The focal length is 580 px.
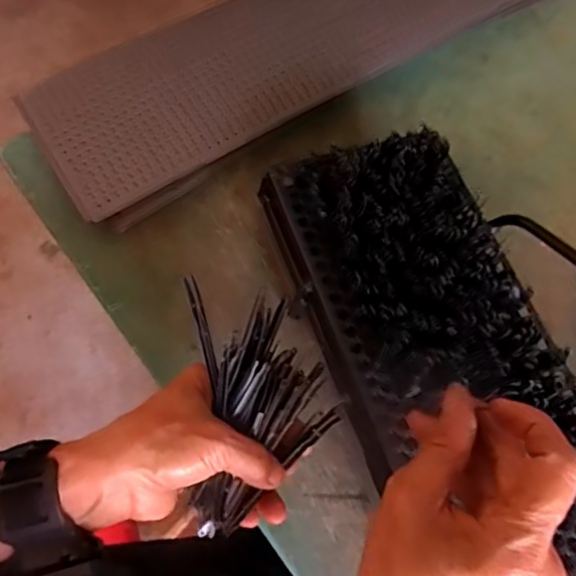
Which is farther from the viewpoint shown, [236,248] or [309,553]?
[236,248]

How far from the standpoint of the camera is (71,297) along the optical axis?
1.058 metres

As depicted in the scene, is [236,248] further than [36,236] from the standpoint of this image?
No

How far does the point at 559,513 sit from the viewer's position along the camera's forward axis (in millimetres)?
225

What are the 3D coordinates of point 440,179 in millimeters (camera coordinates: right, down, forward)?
(106, -76, 410)

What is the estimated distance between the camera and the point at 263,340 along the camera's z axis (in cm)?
33.7

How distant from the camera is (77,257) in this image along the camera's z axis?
1.523ft

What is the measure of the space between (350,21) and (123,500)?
44.3 centimetres

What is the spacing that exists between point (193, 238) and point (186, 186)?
0.156ft

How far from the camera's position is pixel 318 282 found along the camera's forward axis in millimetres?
400

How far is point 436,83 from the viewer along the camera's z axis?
22.85 inches

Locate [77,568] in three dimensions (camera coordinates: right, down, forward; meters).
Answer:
(-0.104, 0.137, 0.290)

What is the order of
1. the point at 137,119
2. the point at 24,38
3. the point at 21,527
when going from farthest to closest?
the point at 24,38 → the point at 137,119 → the point at 21,527

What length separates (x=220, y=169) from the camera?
502 millimetres

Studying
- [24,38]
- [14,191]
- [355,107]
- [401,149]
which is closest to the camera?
[401,149]

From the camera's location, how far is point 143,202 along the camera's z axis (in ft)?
1.527

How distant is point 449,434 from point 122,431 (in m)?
0.161

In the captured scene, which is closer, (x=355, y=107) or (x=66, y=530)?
(x=66, y=530)

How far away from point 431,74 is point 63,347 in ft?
2.537

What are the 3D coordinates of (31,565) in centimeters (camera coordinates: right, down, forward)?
(-13.0, 14.0, 29.6)

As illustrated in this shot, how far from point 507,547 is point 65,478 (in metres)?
0.200

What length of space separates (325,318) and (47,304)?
0.794 m

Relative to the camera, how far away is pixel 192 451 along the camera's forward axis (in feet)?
0.986
